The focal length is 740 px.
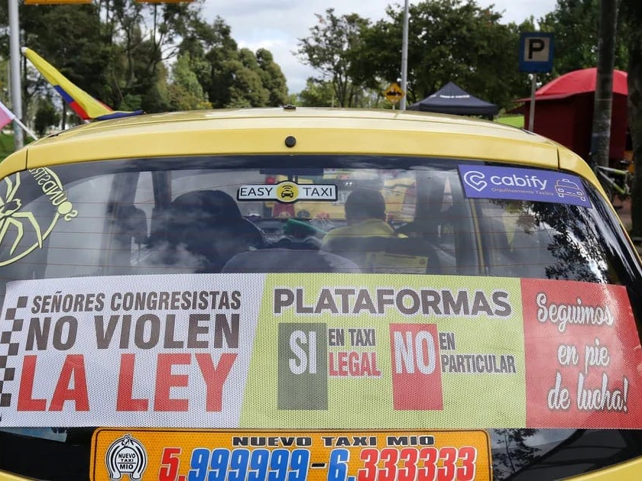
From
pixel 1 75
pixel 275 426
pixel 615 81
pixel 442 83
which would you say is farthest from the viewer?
pixel 1 75

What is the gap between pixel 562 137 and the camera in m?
18.1

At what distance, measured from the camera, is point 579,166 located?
6.27 feet

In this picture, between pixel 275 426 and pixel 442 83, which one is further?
pixel 442 83

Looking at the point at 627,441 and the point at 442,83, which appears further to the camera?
the point at 442,83

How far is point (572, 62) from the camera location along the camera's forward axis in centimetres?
5779

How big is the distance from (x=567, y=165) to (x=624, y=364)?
53 cm

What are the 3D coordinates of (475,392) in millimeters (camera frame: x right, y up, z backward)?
(308, -302, -1492)

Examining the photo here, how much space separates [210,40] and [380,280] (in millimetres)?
47930

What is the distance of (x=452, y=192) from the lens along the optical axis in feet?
5.73

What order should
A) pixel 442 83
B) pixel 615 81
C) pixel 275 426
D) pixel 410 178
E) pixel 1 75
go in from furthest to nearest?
1. pixel 1 75
2. pixel 442 83
3. pixel 615 81
4. pixel 410 178
5. pixel 275 426

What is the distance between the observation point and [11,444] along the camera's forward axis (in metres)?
1.42

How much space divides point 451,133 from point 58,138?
3.31 feet

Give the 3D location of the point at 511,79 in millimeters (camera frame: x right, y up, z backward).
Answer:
(9403, 7991, -37117)

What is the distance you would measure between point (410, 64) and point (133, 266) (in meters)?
37.8

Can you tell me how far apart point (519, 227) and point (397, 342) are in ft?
1.58

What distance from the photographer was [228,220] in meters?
1.74

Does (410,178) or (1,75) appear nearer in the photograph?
(410,178)

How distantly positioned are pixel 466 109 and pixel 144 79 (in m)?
30.8

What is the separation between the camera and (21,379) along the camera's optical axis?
148cm

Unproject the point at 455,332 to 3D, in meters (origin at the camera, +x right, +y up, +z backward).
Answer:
(0.28, -0.19, -1.54)

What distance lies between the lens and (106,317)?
1.52 m

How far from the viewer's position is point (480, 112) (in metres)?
21.3
